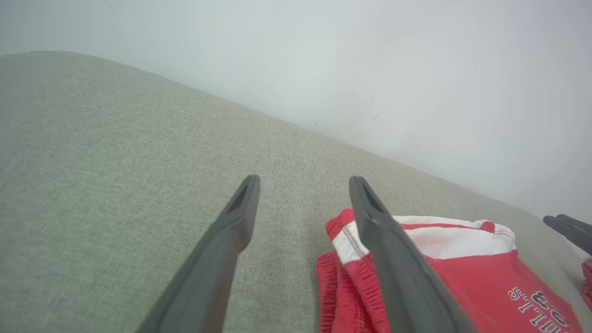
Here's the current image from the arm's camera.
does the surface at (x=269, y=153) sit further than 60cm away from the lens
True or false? False
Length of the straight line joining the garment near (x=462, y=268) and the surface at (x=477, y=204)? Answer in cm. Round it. 20cm
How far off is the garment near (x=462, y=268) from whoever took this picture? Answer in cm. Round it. 25cm
